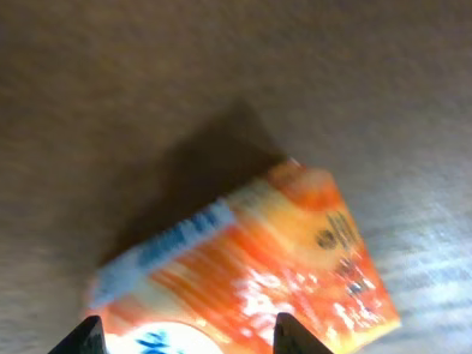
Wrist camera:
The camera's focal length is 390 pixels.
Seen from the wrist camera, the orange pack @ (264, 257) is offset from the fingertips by 2.0 cm to the right.
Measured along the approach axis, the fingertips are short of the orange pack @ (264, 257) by 1.4 cm.
